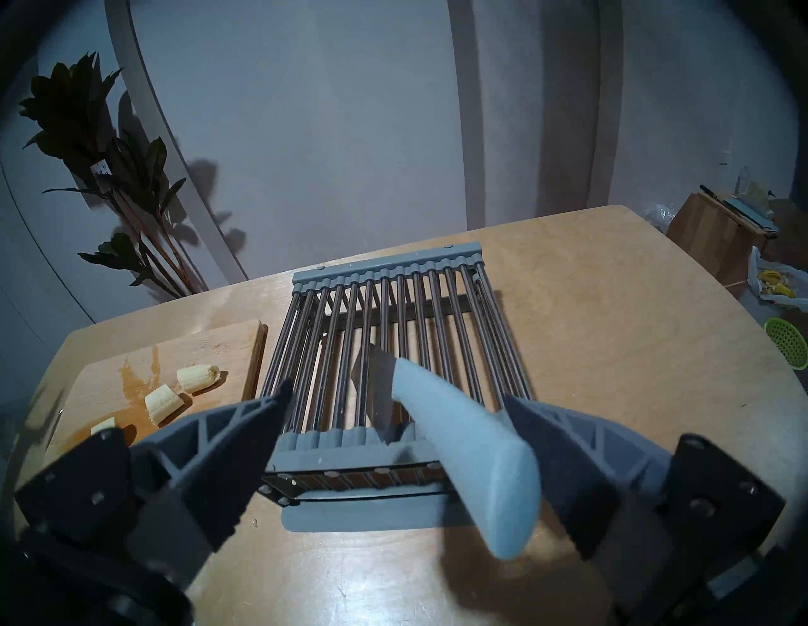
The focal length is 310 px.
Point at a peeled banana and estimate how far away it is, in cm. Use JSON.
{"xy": [197, 377], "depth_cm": 33.0}
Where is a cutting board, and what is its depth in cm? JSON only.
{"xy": [113, 385], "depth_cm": 37.6}
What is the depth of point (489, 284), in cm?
28.9
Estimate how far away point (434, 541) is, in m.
0.21
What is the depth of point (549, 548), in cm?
19.6
